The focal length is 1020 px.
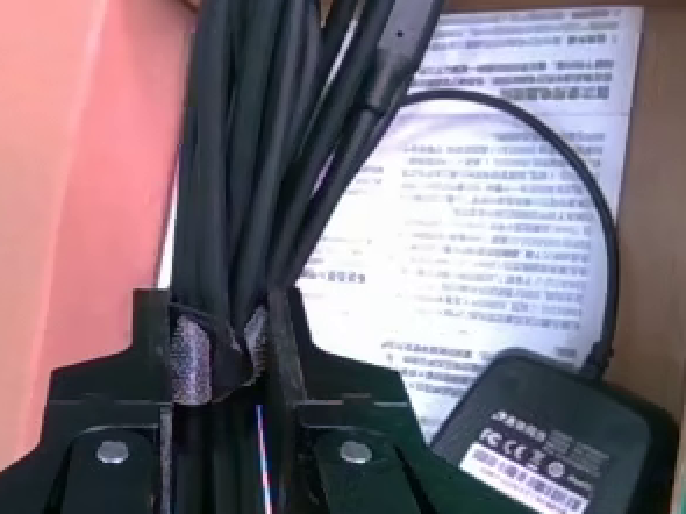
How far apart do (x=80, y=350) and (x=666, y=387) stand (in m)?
0.166

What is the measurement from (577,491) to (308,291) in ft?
0.332

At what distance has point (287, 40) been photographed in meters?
0.154

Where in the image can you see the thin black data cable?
[294,84]

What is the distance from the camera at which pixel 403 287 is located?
0.298 m

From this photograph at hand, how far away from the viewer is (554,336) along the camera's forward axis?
0.280 meters

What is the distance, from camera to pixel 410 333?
0.295 m

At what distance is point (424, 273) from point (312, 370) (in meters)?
0.155

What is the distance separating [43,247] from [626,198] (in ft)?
0.544

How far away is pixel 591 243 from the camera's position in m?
0.280

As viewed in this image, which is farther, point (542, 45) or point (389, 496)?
point (542, 45)

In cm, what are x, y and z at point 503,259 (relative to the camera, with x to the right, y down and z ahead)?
(4.2, 0.1, 28.8)

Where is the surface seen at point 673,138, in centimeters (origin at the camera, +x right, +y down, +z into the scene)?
(8.2, -3.0, 27.7)

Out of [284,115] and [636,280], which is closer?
[284,115]

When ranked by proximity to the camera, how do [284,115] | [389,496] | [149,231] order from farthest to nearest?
[149,231] → [284,115] → [389,496]

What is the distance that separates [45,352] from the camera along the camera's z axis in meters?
0.298

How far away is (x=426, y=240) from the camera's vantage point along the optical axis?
0.297 m

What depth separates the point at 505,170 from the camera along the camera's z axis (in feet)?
0.959
